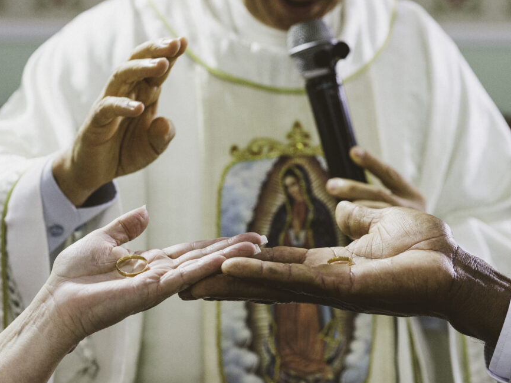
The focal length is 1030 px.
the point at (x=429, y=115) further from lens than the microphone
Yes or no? Yes
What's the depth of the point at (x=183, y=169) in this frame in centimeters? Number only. 134.0
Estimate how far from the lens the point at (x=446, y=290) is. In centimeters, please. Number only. 97.8
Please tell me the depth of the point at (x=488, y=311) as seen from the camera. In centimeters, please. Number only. 100.2
